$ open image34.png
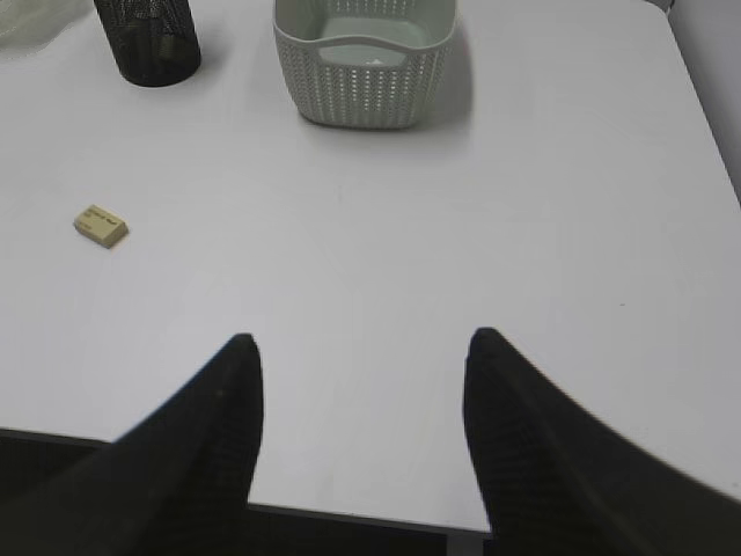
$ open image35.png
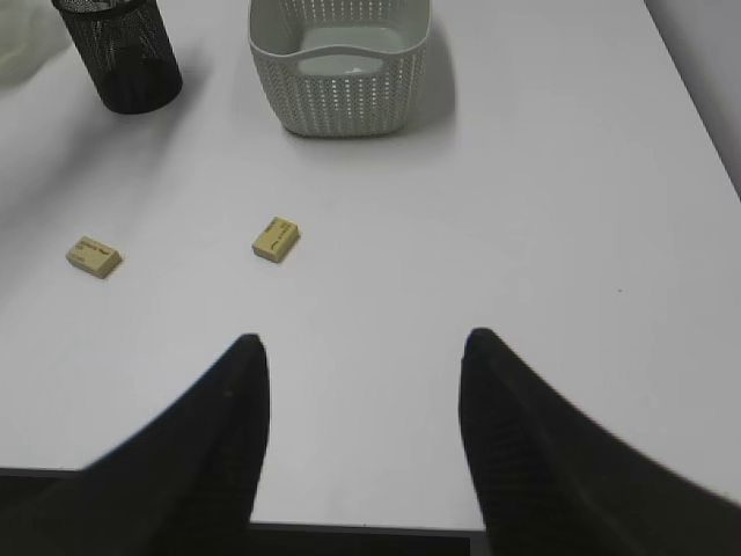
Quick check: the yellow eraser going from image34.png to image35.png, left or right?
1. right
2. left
1.

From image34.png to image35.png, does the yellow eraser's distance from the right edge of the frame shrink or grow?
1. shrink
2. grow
1.

